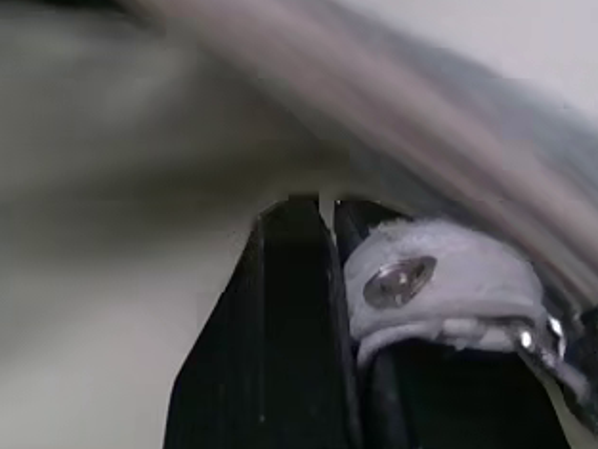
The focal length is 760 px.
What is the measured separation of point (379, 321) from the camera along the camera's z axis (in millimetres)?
66

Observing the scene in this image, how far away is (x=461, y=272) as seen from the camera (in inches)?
2.70

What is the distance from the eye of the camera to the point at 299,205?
8.0cm

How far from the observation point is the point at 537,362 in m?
0.067

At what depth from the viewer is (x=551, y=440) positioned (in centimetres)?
6.1

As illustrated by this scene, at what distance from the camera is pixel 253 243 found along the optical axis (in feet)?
0.242

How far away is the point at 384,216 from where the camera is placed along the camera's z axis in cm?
7.7

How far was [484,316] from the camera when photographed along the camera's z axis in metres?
0.067

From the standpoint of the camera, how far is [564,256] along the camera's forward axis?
0.078 meters
